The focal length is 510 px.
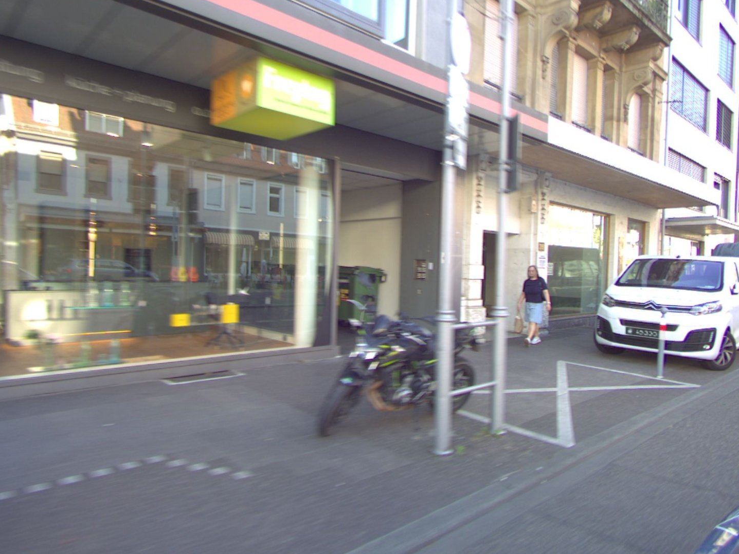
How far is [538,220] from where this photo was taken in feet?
39.9

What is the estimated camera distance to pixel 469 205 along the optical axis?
10261 mm

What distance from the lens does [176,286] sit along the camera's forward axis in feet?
29.6

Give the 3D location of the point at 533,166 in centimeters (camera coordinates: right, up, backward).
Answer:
(357, 235, -1159)

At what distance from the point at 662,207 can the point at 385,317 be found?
17.3 meters

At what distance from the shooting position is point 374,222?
11.3 metres

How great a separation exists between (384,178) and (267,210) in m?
4.77

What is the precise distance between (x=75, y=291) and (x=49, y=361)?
2507mm

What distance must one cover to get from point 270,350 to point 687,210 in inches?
767

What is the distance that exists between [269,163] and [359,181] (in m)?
2.64

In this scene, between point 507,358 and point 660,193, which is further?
point 660,193

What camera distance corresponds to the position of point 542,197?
39.8 ft

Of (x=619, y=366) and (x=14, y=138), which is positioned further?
(x=619, y=366)

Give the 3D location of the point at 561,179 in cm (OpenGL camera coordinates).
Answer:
(467, 233, -1303)

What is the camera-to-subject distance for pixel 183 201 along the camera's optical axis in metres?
11.8

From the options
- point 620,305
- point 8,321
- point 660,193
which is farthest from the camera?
point 660,193

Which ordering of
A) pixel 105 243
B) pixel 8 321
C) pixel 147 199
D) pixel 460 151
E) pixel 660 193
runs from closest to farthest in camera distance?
pixel 460 151
pixel 8 321
pixel 105 243
pixel 147 199
pixel 660 193

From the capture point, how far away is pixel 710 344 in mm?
8578

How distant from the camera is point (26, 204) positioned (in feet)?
31.3

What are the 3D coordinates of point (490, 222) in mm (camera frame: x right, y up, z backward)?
(2602, 1154, -11405)

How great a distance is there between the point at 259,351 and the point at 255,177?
13.0ft

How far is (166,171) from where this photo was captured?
9.70m

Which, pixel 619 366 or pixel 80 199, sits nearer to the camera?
pixel 619 366
